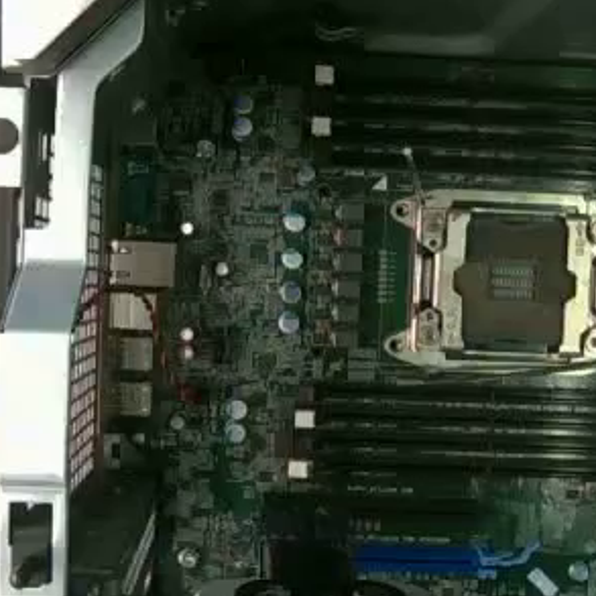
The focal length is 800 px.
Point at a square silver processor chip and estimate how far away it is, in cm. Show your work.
Location: (513, 267)
Opposite edges: (506, 374), (514, 191)
Size in the image = sqrt((514 - 506)^2 + (374 - 191)^2) = 183 px
Actual size ≈ 7.6 cm
Distance from the camera = focal length * actual size / size in the image = 800 * 7.6 / 183 = 33.2 cm
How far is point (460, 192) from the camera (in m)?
0.33
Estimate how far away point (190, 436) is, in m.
0.34
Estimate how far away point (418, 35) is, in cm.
31.8
